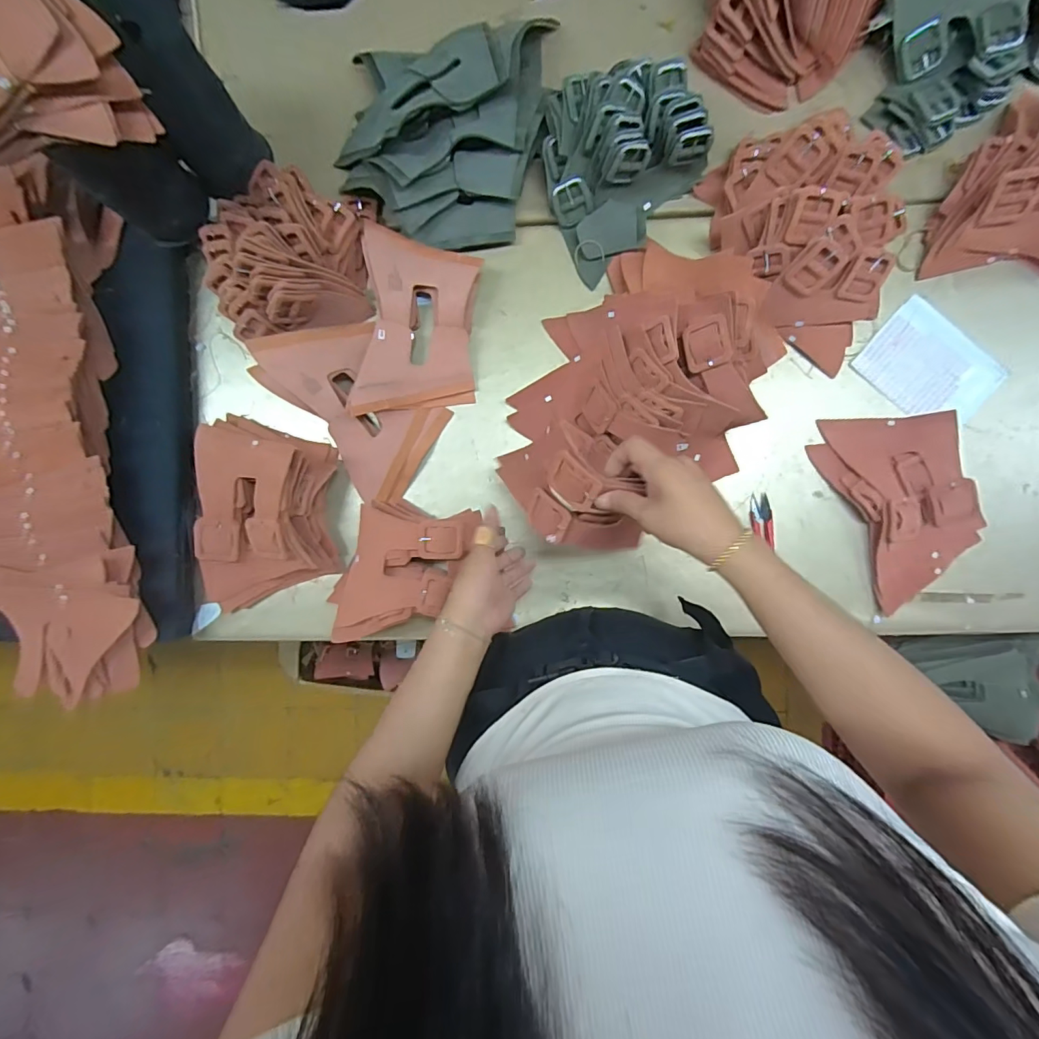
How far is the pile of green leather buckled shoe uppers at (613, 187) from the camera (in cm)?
55.1
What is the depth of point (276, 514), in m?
0.547
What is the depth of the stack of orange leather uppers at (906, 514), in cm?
57.3
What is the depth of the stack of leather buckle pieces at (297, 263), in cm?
57.6
